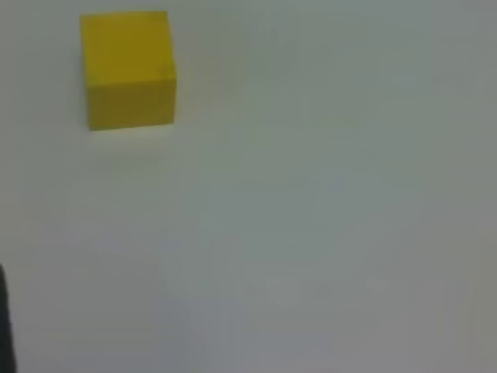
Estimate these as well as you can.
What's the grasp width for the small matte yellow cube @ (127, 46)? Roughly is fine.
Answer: Looks like 4 cm.
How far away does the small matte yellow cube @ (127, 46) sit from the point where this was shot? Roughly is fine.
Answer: The depth is 37 cm.
